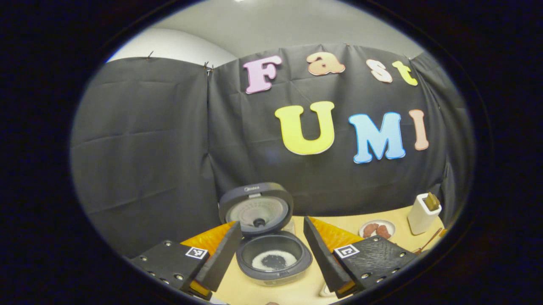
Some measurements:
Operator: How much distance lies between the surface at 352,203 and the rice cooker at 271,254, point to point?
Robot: They're about 0.605 meters apart.
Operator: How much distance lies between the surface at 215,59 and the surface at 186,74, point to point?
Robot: They're about 0.489 meters apart.
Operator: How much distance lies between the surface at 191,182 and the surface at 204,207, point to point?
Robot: They're about 0.222 meters apart.
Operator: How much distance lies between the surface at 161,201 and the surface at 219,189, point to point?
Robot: They're about 0.490 meters apart.
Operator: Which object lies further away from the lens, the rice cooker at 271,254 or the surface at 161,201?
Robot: The more distant is the surface at 161,201.
